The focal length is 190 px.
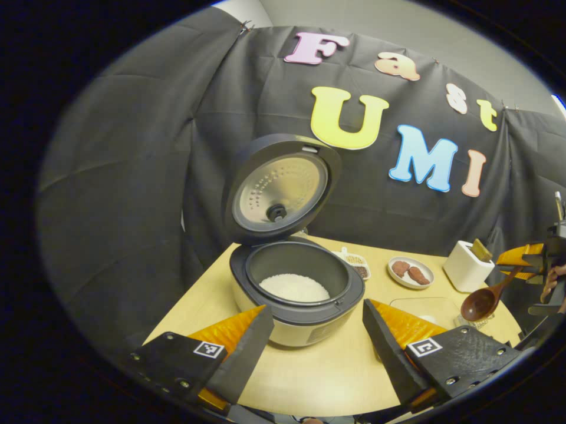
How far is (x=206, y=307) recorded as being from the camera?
1.375 feet

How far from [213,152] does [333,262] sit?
835 millimetres

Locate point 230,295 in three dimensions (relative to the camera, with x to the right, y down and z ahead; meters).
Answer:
(-0.161, 0.270, 0.483)

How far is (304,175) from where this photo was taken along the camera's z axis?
0.401 m

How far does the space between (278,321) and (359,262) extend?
54.8cm

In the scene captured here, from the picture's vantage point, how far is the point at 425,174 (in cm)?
75.3

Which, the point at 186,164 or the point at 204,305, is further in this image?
the point at 186,164

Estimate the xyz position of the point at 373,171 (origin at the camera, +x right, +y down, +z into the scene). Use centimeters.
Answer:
(42.8, -23.0, 81.2)

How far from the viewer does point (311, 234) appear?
963mm

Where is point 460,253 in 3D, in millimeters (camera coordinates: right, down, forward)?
(794, 216, 548)

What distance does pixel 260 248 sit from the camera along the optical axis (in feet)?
1.431

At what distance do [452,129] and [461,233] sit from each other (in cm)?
75.8

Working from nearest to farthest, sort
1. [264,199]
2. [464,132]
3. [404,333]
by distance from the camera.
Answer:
[404,333]
[264,199]
[464,132]

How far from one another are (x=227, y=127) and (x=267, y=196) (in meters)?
0.683

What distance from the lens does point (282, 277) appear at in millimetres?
491

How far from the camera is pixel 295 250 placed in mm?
487

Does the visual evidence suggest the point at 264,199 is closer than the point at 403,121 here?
Yes

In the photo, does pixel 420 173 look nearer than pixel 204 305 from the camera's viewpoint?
No

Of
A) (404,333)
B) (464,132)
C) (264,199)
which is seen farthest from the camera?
(464,132)

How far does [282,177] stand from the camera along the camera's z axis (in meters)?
0.378

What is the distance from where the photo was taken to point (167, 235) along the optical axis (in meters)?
0.818

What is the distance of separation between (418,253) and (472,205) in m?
0.529

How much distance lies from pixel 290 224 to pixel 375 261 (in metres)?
0.520
